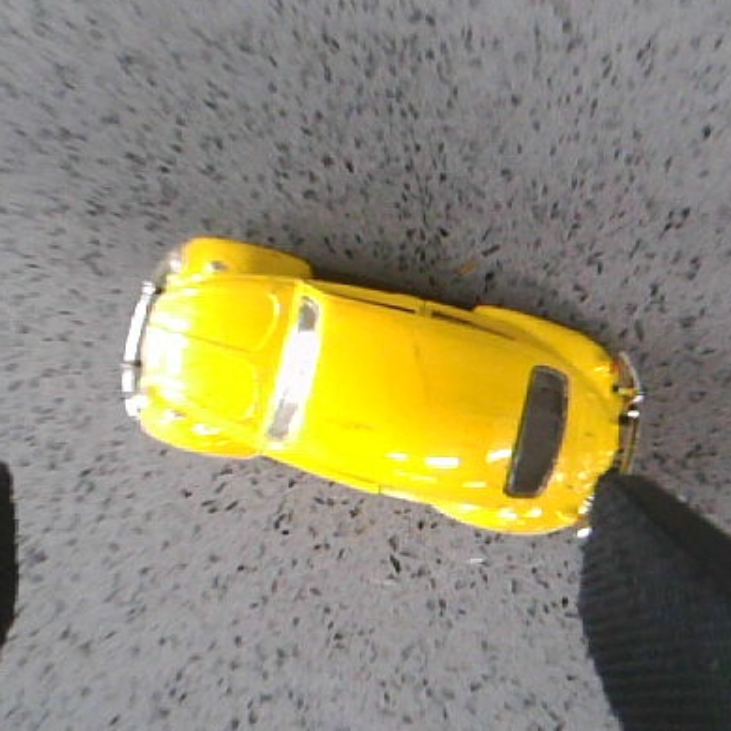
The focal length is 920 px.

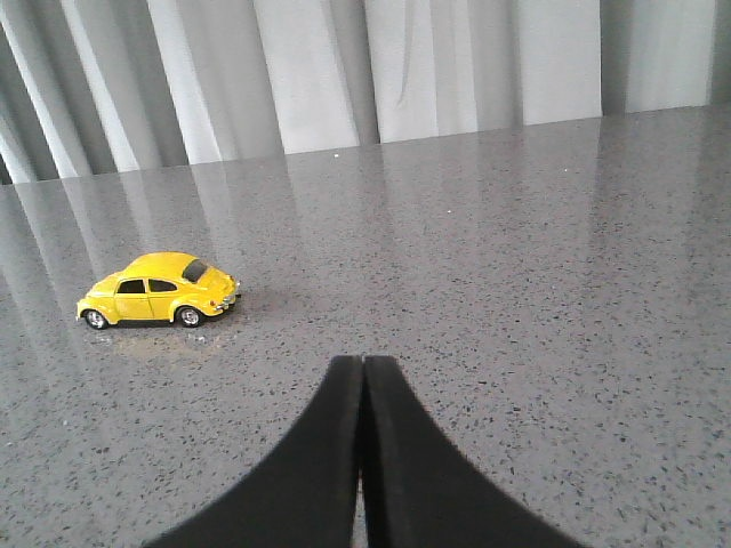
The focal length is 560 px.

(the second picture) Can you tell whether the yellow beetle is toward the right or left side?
left
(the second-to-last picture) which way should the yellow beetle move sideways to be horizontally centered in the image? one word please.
left
